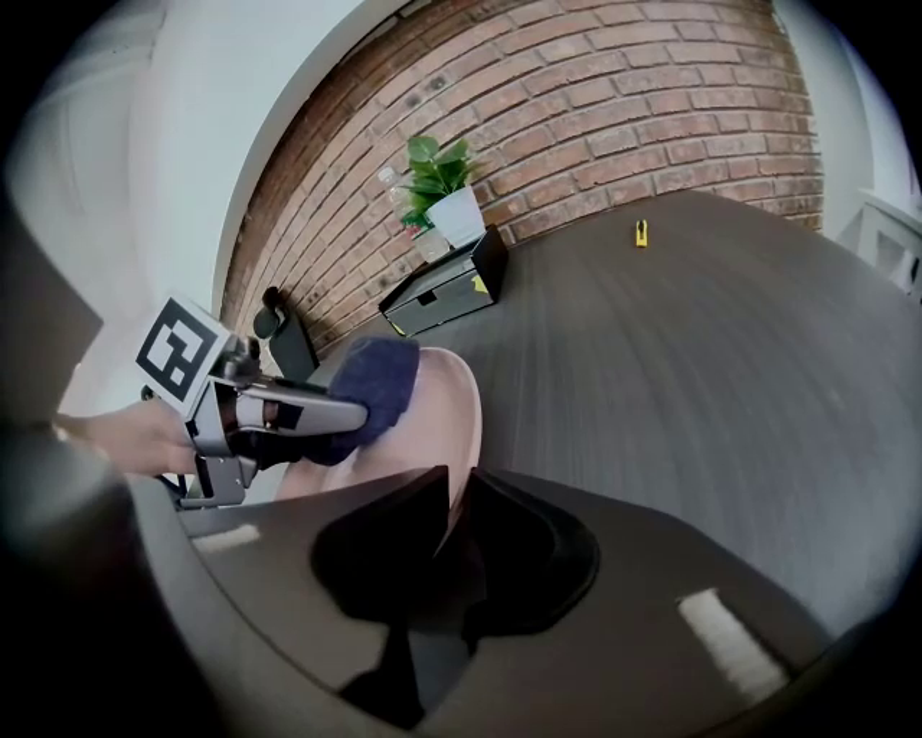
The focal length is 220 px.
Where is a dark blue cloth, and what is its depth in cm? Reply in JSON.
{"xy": [376, 375], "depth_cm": 19.9}
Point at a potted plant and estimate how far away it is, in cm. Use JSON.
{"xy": [440, 190], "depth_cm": 34.0}
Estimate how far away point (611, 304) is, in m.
0.183
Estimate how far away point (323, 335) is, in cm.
93.9
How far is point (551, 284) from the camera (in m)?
0.272
